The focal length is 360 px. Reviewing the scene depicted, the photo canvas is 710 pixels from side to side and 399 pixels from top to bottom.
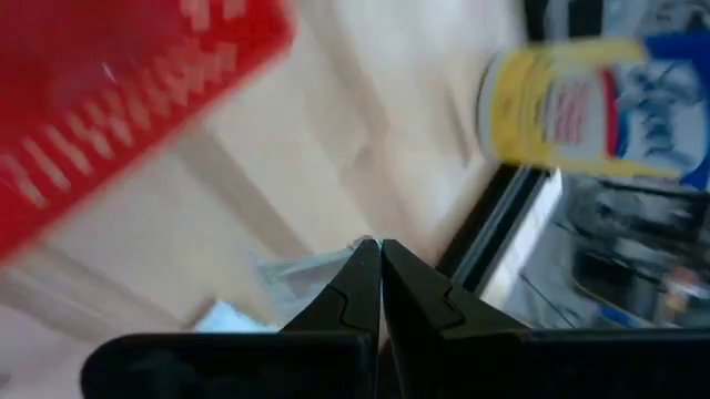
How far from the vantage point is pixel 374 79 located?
23.5 centimetres

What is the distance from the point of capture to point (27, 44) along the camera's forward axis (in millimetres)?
120

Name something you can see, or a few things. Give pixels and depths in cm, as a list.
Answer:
- pale strip [294,275]: 17.8 cm

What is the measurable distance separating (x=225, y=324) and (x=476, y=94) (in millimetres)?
274

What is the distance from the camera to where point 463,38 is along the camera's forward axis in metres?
0.293

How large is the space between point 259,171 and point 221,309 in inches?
3.01

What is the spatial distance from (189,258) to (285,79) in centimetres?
10.3

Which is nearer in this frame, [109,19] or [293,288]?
[109,19]

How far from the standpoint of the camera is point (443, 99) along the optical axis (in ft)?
0.957

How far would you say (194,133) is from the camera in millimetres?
164

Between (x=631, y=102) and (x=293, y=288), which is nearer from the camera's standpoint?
(x=293, y=288)

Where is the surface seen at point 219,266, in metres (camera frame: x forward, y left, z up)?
(0.186, 0.070, -0.034)

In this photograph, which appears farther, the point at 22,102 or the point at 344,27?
the point at 344,27

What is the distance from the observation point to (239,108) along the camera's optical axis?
0.176 meters

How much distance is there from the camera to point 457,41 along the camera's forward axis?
0.289m

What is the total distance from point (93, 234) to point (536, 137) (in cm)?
30.2

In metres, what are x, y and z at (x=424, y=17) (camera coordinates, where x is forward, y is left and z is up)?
(0.257, -0.050, 0.130)

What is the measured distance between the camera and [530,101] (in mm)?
292
